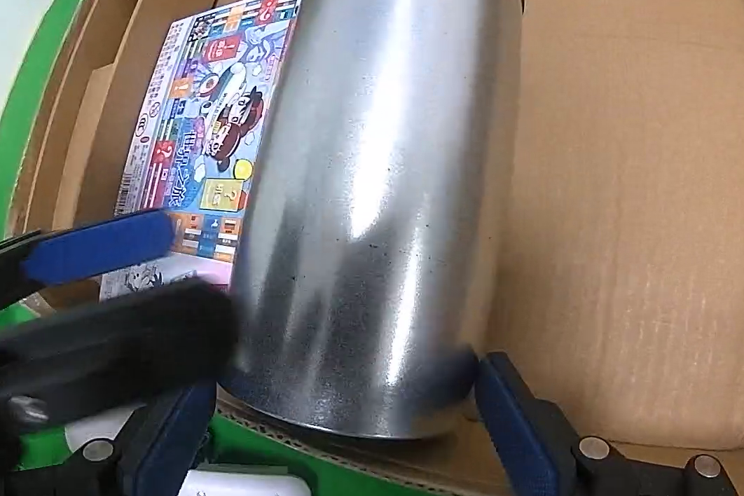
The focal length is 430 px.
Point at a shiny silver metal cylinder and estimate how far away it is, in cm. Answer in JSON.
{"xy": [364, 270], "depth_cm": 9.5}
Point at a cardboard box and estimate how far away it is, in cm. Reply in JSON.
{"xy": [699, 267], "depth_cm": 12.0}
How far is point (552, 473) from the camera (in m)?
0.067
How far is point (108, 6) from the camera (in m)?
0.255
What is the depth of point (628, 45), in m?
0.142
